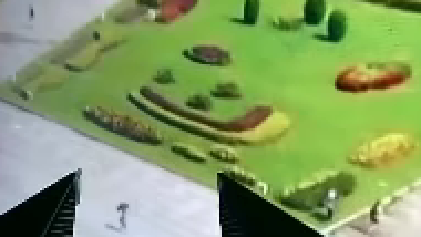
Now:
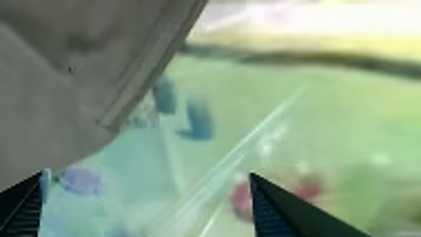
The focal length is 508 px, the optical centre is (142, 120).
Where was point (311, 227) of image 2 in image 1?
on the gripper
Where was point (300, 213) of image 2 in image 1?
on the gripper
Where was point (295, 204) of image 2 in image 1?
on the gripper
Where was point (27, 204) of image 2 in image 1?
on the gripper
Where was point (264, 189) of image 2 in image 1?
on the gripper
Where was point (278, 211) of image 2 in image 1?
on the gripper
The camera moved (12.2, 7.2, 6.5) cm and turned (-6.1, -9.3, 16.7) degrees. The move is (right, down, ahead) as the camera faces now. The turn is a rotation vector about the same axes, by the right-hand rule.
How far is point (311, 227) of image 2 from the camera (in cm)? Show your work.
In image 1: it moves with the camera, so can't triangulate
Depth ≈ 12.9 cm
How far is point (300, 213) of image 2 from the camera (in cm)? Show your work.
In image 1: it moves with the camera, so can't triangulate
Depth ≈ 13.8 cm
